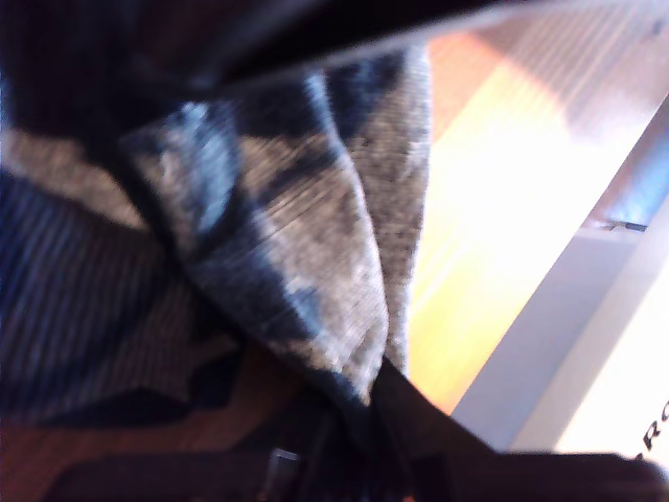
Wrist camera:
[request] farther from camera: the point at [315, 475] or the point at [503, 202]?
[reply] point at [503, 202]
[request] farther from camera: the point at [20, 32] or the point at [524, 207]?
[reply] point at [524, 207]
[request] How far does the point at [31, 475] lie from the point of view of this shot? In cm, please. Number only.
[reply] 10.3
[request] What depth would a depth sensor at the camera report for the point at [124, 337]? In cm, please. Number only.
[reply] 10.3
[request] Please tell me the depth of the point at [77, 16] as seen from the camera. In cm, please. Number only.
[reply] 8.7
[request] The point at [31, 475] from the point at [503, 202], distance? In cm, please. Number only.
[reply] 16.0
